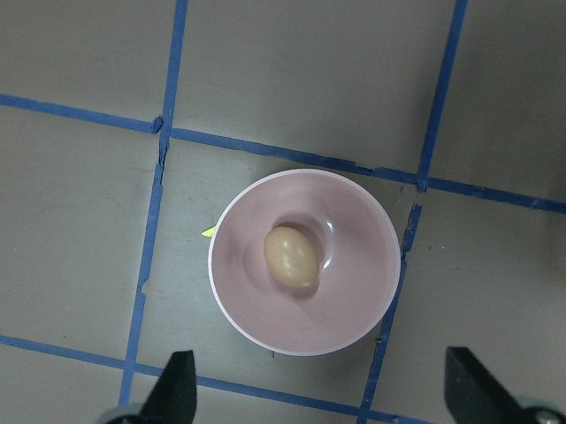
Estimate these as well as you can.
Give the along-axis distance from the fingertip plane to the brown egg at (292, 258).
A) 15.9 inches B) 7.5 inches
B) 7.5 inches
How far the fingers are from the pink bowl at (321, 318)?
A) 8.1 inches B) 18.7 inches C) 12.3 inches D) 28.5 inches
A) 8.1 inches
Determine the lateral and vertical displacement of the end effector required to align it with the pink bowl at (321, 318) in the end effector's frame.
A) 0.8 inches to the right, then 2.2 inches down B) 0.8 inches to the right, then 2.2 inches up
A) 0.8 inches to the right, then 2.2 inches down
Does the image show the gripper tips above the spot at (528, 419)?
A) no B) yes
B) yes
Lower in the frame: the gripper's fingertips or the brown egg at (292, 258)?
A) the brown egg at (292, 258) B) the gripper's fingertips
B) the gripper's fingertips
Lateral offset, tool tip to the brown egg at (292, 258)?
0.3 inches to the left
